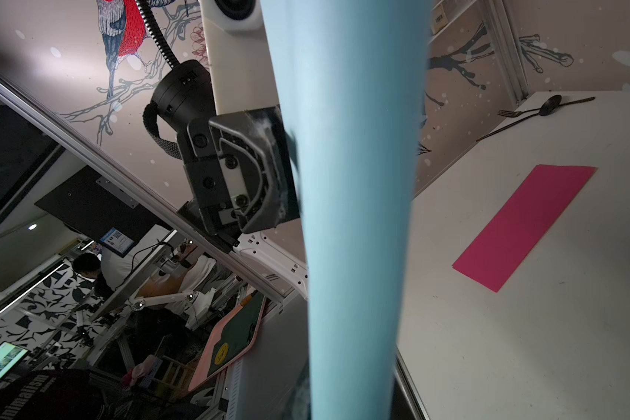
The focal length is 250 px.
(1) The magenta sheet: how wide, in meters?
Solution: Width-wise, the magenta sheet comes in at 0.102 metres.
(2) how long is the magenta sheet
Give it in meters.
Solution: The overall length of the magenta sheet works out to 0.299 metres.
